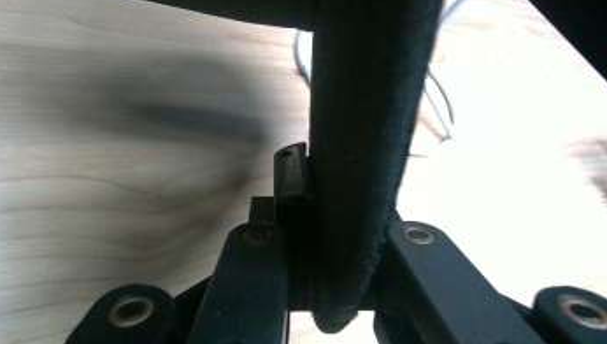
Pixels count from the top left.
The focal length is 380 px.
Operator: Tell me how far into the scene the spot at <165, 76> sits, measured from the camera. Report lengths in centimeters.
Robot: Roughly 20.1cm.
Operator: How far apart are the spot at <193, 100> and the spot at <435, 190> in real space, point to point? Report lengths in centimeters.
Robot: They're about 15.8cm apart.
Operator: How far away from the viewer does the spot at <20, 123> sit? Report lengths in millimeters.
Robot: Estimated at 153mm.
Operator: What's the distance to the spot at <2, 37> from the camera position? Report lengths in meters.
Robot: Close to 0.170m.
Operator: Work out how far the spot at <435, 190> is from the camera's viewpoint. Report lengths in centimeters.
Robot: It's about 24.7cm away.
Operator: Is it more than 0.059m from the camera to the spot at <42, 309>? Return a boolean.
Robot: true
